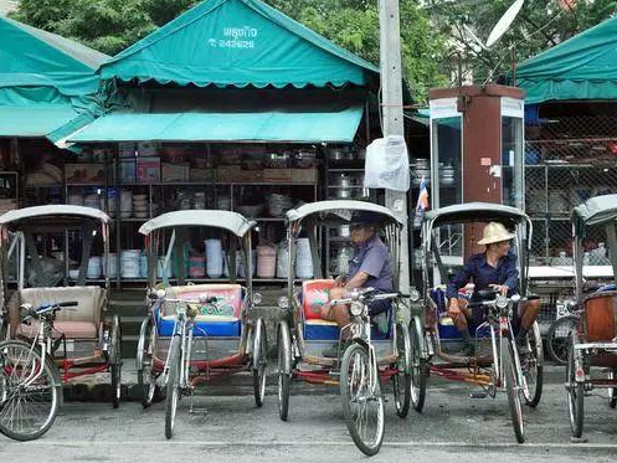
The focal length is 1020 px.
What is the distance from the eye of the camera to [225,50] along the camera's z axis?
50.9 feet

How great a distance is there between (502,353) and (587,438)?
3.46ft

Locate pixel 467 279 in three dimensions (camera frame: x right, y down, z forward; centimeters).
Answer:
(153, 46, 974)

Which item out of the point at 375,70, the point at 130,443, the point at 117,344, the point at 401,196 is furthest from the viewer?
the point at 375,70

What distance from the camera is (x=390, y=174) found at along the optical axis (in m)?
12.2

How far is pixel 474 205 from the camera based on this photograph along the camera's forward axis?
960 cm

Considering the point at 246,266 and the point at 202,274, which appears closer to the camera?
the point at 246,266

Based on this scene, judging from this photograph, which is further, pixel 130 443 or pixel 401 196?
pixel 401 196

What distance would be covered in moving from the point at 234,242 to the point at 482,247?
3998mm

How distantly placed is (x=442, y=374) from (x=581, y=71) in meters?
8.60

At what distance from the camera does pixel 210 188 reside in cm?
1567

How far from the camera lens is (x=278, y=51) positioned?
1541cm

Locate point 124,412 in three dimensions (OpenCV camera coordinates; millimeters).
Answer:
(-1839, 1815, 10218)

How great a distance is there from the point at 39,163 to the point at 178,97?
238 centimetres

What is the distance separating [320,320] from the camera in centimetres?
951

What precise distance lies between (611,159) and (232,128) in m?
6.06

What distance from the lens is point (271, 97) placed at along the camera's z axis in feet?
52.4

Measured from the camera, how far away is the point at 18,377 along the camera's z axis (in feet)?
28.6

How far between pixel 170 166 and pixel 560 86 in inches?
252

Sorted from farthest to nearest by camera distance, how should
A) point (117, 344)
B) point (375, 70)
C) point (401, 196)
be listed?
point (375, 70) → point (401, 196) → point (117, 344)

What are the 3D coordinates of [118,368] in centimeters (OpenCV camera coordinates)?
(-191, 138, 1030)

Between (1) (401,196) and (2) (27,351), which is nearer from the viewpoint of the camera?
(2) (27,351)

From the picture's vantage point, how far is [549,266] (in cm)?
1447
